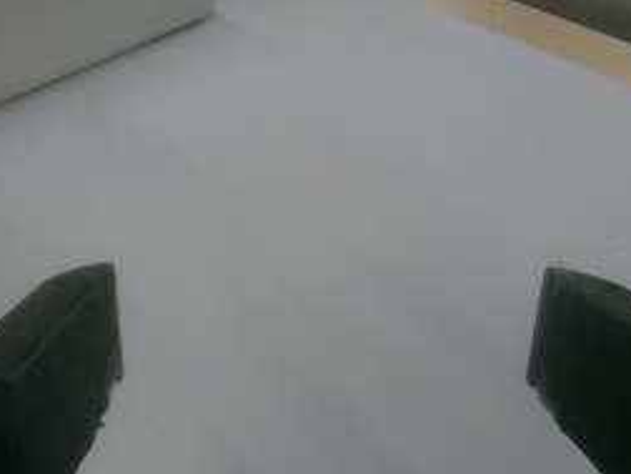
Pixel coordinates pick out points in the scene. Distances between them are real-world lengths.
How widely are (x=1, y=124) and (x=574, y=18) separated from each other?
1.97 metres

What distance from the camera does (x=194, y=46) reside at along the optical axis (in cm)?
38.0

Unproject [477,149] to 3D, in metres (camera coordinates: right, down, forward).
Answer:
(0.089, -0.049, 0.313)

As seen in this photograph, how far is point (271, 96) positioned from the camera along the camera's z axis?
34.1 cm

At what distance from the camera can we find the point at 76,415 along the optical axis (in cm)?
7.6

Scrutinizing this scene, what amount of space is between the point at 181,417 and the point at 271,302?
6.2 cm

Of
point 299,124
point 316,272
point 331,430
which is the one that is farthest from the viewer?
point 299,124

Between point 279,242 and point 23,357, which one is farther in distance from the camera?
point 279,242

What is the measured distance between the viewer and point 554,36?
440 mm

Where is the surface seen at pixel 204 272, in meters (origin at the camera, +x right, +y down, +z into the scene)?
(-0.051, 0.016, 0.247)

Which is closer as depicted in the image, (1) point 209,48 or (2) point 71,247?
(2) point 71,247

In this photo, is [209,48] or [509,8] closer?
[209,48]

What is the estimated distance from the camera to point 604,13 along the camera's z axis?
74.07 inches

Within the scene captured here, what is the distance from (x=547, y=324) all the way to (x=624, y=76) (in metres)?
0.38

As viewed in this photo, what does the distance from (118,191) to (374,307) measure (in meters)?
0.15

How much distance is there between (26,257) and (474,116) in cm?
25.9

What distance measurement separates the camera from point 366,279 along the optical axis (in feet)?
0.81

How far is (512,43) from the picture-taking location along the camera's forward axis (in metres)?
0.39

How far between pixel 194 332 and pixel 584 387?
168 millimetres

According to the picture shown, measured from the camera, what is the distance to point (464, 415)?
20.6 cm

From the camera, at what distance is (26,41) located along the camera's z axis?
315 mm

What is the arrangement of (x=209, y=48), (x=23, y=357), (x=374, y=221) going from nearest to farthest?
(x=23, y=357) < (x=374, y=221) < (x=209, y=48)

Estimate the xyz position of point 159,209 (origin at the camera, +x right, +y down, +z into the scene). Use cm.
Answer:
(-8.0, -1.4, 27.3)
